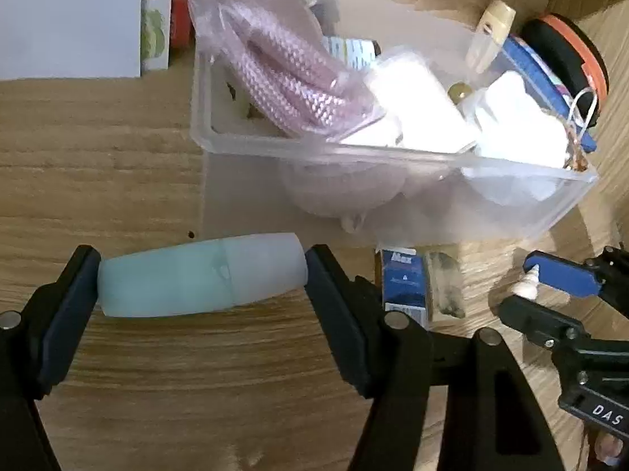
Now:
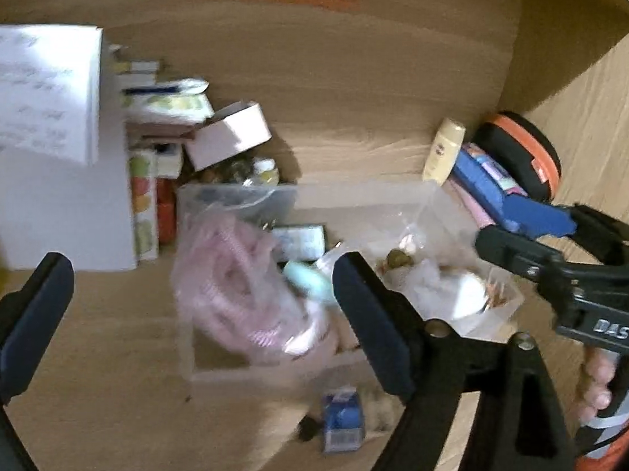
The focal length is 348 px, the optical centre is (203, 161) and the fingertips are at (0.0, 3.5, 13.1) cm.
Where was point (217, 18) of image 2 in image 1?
out of view
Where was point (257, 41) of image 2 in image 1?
out of view
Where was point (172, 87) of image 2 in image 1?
out of view
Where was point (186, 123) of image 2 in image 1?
out of view
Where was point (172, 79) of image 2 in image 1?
out of view
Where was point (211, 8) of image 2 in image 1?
out of view
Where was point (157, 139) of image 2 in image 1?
out of view
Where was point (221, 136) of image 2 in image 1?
out of view
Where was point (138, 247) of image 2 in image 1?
[145, 47]
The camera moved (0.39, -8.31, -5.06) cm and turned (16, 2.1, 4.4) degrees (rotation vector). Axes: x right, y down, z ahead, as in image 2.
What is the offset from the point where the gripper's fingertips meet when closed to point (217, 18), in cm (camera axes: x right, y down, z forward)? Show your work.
Same point in image 1: out of view, so can't triangulate
Depth: about 31.3 cm
Right of the camera: about 1.3 cm
Down from the camera: about -13.7 cm
Offset = (right, down, depth) - fingertips = (1.3, -13.7, 31.3) - (0.0, 3.5, 13.1) = (1.3, -17.2, 18.2) cm
If I closed now, would that point be between the fingertips? no
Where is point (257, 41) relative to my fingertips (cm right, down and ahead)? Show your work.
Same point in image 1: out of view, so can't triangulate
Depth: about 32.9 cm
Right of the camera: about 5.4 cm
Down from the camera: about -12.0 cm
Offset = (right, down, depth) - fingertips = (5.4, -12.0, 32.9) - (0.0, 3.5, 13.1) = (5.4, -15.5, 19.8) cm
If I closed now, would that point be between the fingertips? no
